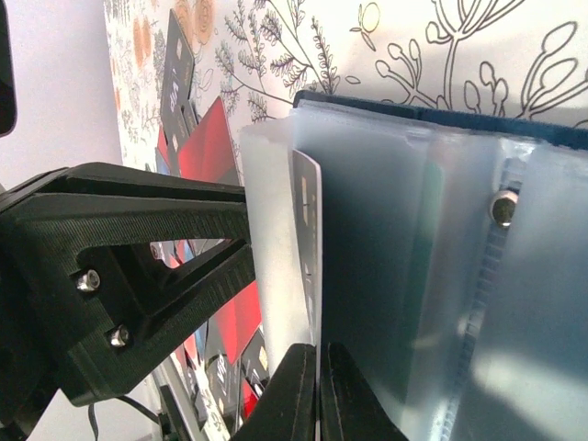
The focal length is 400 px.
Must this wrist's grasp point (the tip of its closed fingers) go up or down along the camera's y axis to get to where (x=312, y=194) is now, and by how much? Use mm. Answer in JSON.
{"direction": "up", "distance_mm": 42}

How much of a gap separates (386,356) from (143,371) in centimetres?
8.2

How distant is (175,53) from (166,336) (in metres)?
0.192

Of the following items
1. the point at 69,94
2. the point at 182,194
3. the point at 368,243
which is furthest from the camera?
the point at 69,94

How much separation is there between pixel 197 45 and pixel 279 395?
0.199 metres

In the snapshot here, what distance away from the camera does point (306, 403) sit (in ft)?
0.220

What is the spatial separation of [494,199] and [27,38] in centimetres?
61.1

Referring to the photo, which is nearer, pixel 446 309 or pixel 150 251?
pixel 446 309

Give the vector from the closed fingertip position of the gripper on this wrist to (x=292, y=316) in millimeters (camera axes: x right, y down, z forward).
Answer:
(-7, -4, 33)

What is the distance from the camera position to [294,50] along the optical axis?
0.430 ft

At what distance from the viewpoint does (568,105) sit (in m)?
0.061

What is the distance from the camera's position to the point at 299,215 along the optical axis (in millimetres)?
120

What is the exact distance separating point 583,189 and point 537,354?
0.031 metres

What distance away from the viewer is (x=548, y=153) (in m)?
0.062

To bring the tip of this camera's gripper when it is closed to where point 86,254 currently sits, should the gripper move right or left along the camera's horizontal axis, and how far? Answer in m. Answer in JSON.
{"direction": "left", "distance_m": 0.069}

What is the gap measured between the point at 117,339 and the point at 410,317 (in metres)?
0.091

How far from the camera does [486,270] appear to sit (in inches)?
3.02

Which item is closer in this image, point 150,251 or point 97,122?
point 150,251

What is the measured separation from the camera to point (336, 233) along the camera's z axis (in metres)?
0.110

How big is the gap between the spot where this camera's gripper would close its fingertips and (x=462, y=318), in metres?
0.034

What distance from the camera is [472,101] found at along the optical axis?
76 millimetres

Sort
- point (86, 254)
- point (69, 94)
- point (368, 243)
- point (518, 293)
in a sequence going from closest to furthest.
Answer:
point (518, 293) < point (368, 243) < point (86, 254) < point (69, 94)

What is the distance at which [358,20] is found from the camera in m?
0.102

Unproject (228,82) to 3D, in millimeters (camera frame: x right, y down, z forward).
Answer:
(-30, -64, 185)

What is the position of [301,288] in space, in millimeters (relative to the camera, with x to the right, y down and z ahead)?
(3, 21, 122)

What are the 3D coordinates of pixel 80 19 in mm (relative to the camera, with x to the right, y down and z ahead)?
(-275, -259, 522)

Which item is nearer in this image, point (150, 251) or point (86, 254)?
point (86, 254)
